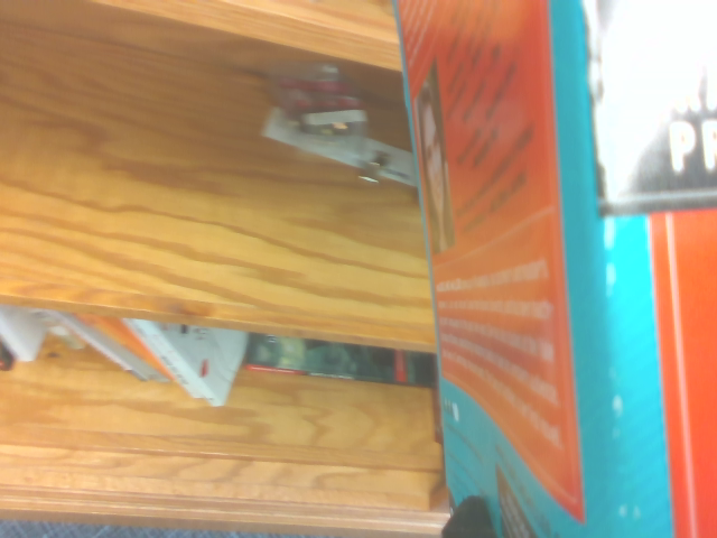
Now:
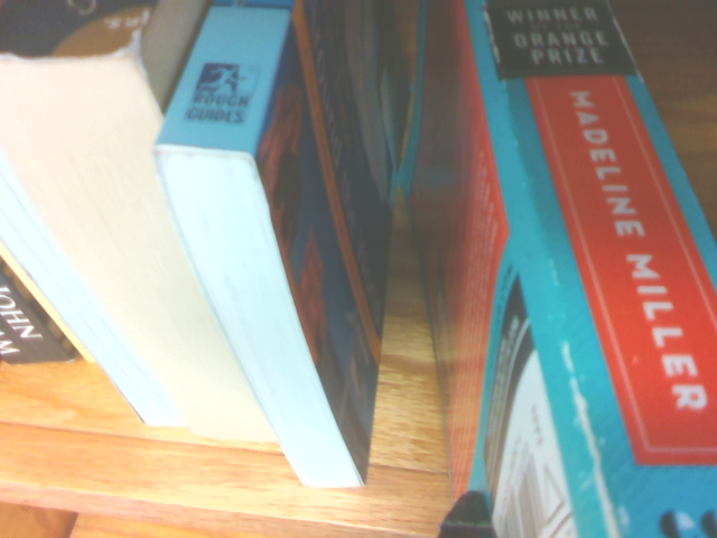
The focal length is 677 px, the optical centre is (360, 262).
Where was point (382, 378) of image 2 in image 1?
out of view
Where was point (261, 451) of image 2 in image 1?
out of view
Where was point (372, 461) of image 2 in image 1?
out of view
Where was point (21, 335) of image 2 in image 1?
out of view
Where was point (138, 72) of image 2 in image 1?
out of view
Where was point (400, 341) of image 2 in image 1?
out of view
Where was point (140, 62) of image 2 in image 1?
out of view
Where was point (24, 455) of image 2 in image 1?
out of view
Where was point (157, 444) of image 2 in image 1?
out of view
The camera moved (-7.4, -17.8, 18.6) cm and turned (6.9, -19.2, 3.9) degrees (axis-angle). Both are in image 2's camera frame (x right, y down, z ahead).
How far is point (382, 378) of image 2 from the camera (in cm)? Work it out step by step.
In image 1: out of view, so can't triangulate
Estimated depth ≈ 23.2 cm
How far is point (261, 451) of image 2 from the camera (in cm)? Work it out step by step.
In image 1: out of view, so can't triangulate
Estimated depth ≈ 21.5 cm
